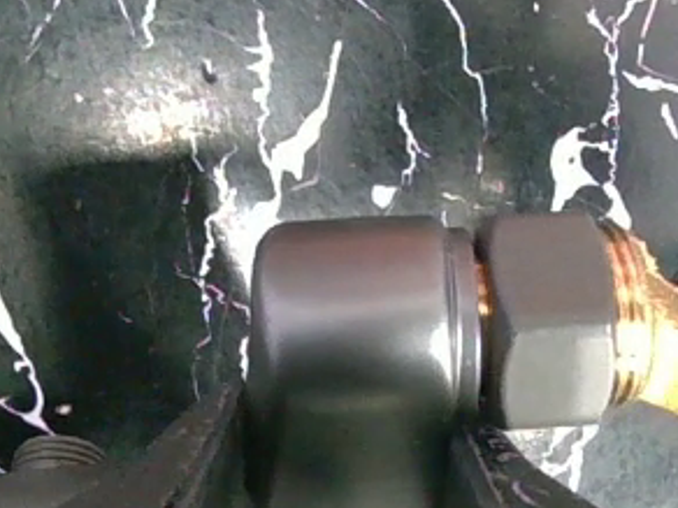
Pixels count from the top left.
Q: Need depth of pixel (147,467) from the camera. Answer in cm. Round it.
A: About 10 centimetres.
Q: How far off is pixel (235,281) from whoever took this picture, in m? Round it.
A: It's roughly 0.22 metres from the lens.
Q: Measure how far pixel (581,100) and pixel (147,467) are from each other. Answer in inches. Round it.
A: approx 7 inches
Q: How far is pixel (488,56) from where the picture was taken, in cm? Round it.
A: About 23 centimetres from the camera.
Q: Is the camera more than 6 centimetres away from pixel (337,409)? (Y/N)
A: Y
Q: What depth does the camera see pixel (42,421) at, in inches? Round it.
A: 8 inches.
